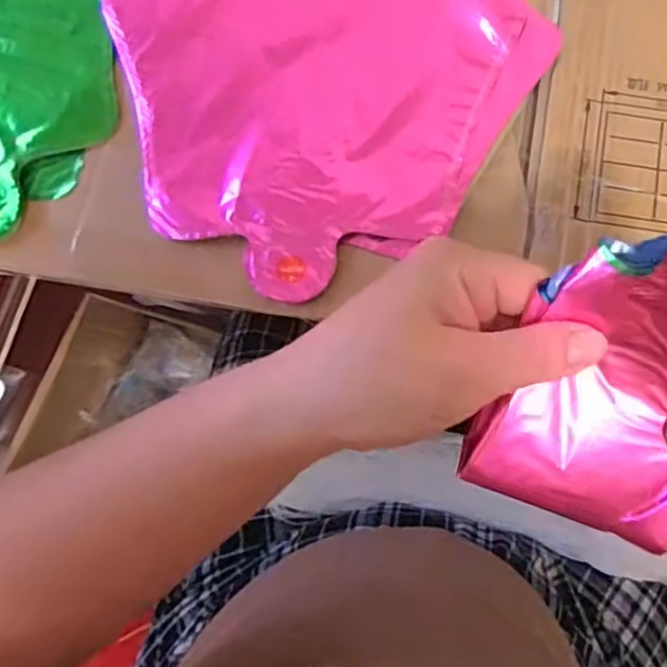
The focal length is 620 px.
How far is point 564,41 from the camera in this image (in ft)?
1.07

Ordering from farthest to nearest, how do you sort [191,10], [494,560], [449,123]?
[494,560]
[191,10]
[449,123]

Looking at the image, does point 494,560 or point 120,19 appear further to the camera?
point 494,560

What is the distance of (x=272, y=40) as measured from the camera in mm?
361

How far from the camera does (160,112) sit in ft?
1.22

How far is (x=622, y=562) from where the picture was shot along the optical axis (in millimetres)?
468

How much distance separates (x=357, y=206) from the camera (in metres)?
0.34

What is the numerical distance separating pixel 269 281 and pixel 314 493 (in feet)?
0.73

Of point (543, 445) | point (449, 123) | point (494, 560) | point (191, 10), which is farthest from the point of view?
point (494, 560)

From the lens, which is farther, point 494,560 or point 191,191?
point 494,560

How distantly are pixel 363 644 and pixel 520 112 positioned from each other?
29.9 cm

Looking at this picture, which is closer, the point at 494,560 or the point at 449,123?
the point at 449,123

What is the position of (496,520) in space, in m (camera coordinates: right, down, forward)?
(0.132, 0.144, 0.487)

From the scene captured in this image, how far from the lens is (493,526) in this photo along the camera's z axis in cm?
48.0

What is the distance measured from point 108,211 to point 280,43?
0.448 ft

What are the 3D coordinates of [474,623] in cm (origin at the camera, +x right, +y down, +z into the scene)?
(8.6, 16.4, 36.9)

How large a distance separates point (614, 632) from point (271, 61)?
1.504 feet

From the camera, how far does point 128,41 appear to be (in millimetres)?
382

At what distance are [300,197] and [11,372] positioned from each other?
990 mm

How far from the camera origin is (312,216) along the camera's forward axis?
337 millimetres

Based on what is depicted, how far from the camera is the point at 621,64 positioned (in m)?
0.32

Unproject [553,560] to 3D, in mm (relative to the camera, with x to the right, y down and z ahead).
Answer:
(170, 170, 467)

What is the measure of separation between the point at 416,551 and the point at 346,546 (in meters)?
0.05
